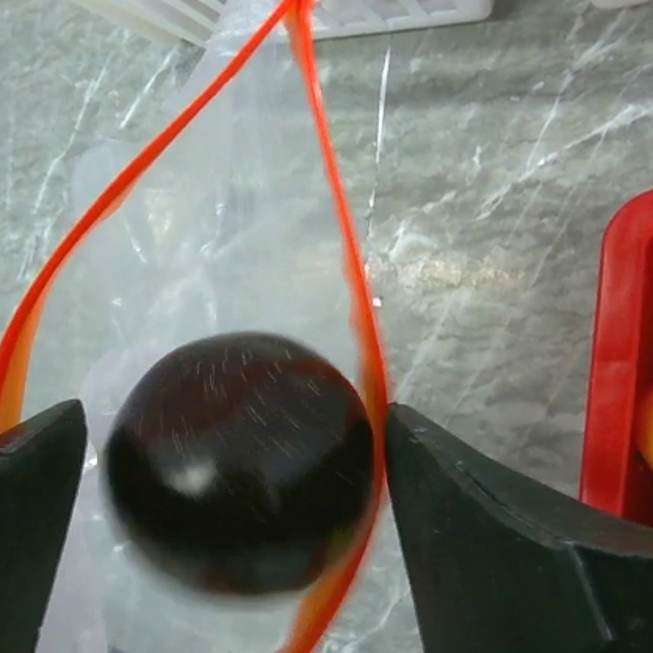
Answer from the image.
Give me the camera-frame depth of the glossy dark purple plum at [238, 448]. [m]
roughly 0.125 metres
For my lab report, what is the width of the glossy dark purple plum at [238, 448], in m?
roughly 0.059 metres
